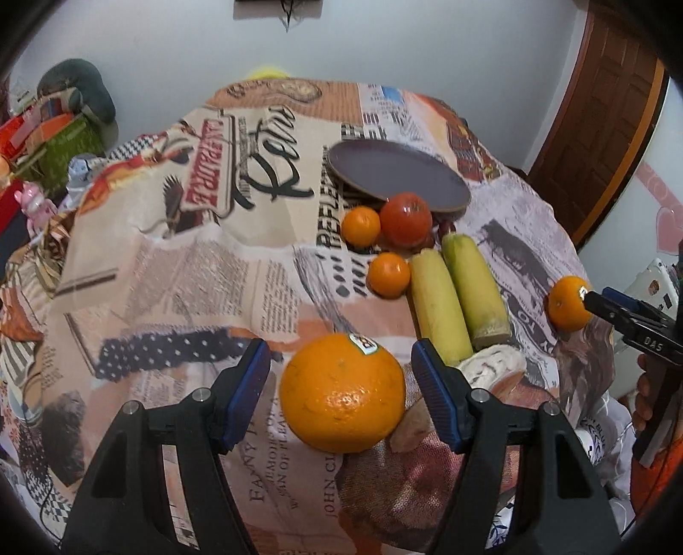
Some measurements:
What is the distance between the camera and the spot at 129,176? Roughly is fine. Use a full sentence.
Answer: The camera is separated from the spot at 129,176 by 219 mm.
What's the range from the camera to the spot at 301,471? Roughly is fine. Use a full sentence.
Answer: Measured from the camera, the spot at 301,471 is 113 mm away.
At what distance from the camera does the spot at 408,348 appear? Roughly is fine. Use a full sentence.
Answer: The distance between the lens and the spot at 408,348 is 178 mm.
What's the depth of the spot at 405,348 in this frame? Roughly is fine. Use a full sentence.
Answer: The camera is separated from the spot at 405,348 by 177 mm.
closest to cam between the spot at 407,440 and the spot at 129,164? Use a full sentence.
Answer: Of the spot at 129,164 and the spot at 407,440, the one nearer the lens is the spot at 407,440.
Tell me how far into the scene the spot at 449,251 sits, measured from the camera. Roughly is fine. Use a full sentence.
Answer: The distance from the camera to the spot at 449,251 is 230 mm.
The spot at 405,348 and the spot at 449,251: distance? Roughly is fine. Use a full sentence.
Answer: The vector from the spot at 405,348 to the spot at 449,251 has a length of 106 mm.
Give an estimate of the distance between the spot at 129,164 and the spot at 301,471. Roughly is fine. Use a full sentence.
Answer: From the spot at 129,164 to the spot at 301,471 it is 365 mm.
